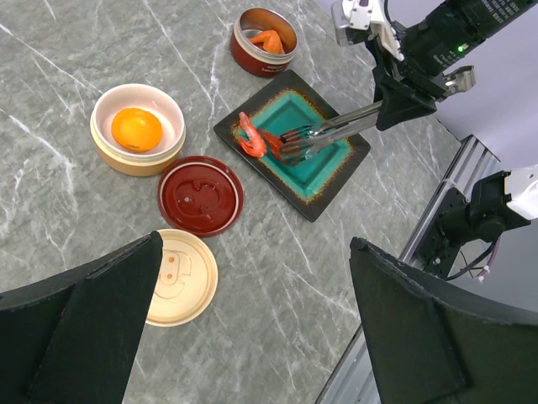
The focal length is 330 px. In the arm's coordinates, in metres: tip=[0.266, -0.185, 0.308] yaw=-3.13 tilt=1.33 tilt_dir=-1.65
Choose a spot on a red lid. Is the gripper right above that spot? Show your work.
Red lid: at (198, 189)
Spot straight below the gripper: (181, 313)
Error right in the image ≈ 0.004 m
Error up in the image ≈ 0.166 m
Image right, in the arm's axes = (cos(yaw), sin(yaw)) = (cos(-3.13), sin(-3.13)) = (-1.000, -0.012)
Image up, in the arm's axes = (-sin(yaw), cos(yaw)) = (0.012, -1.000)
Move = error right · image right + error up · image up = 0.004 · (-1.000, -0.012) + 0.166 · (0.012, -1.000) = (-0.002, -0.166) m
New position = tip + move = (0.266, -0.185) + (-0.002, -0.166) = (0.264, -0.351) m
Distance to move = √((-0.002)² + (-0.166)²) = 0.166 m
Lined up (within 0.02 m)? 0.166 ≥ 0.02, so no
